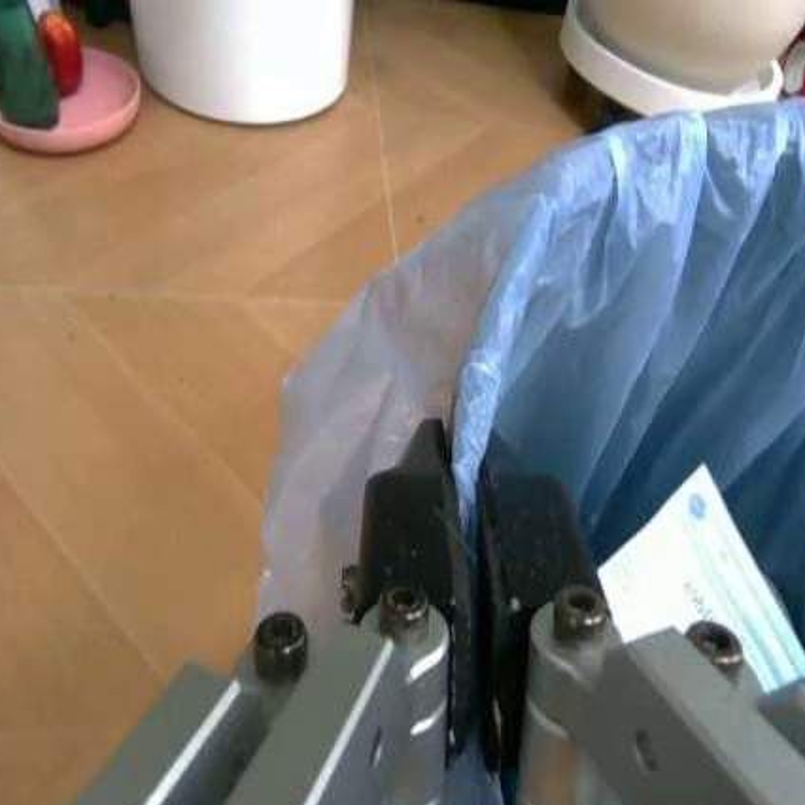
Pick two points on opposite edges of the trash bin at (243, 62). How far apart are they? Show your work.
Actual size ≈ 31.4 cm
Opposite edges: (140, 62), (346, 62)
Apparent size = 346 - 140 = 206 px
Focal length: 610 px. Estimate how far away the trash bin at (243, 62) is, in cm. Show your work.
Distance from the camera = focal length × actual size / apparent size = 610 × 31.4 / 206 = 93.0 cm
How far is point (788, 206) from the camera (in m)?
0.186
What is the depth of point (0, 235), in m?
0.717
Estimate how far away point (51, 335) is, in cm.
64.6
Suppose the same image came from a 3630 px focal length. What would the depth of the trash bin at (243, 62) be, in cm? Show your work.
Distance from the camera = focal length × actual size / apparent size = 3630 × 31.4 / 206 = 553.3 cm
